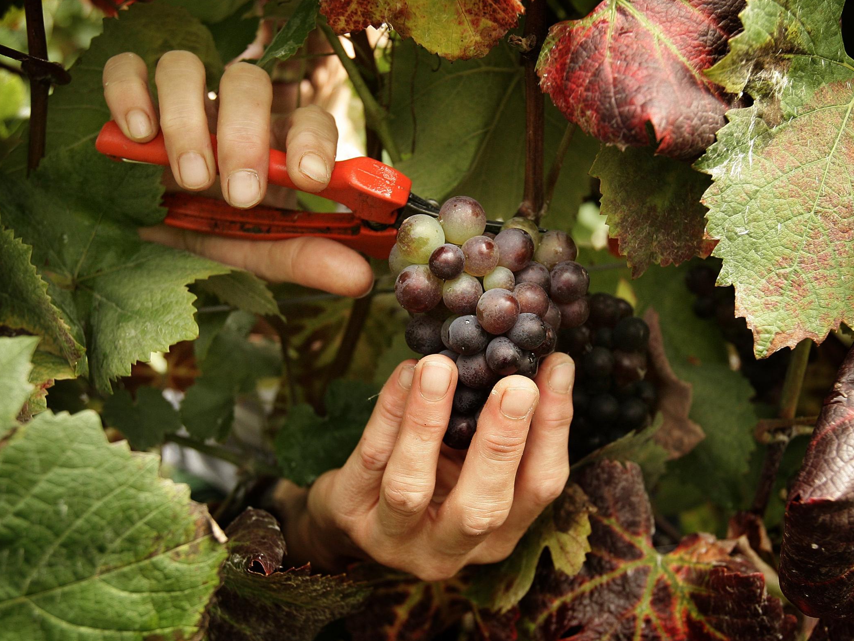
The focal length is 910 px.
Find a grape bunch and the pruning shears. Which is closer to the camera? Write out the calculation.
Grape bunch: pixel (484, 298), depth ≈ 34.8 cm
Pruning shears: pixel (346, 187), depth ≈ 39.5 cm
Comparison: 34.8 < 39.5
Closer: grape bunch
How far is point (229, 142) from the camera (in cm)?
38.6
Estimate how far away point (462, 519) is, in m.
0.36
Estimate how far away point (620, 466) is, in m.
0.43
